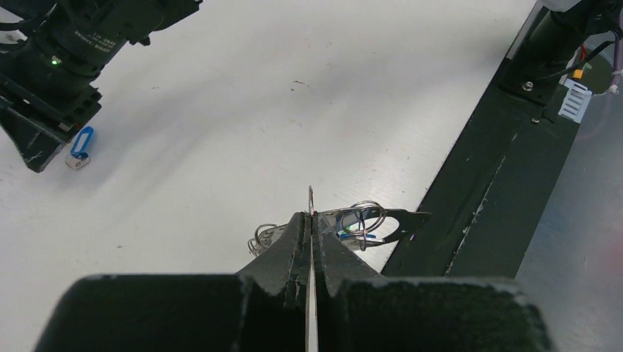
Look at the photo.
Is the distance from the camera to the spot at pixel [383, 193] smaller than the distance from the camera to the spot at pixel [507, 27]?
Yes
Using depth, how far is the spot at pixel [134, 259] from the spot at pixel [610, 257]?
55.3 centimeters
The spot at pixel [507, 27] and the spot at pixel [109, 36]: distance?
55.1 centimeters
How far back from the lens is the spot at pixel [109, 36]?
28.2 centimeters
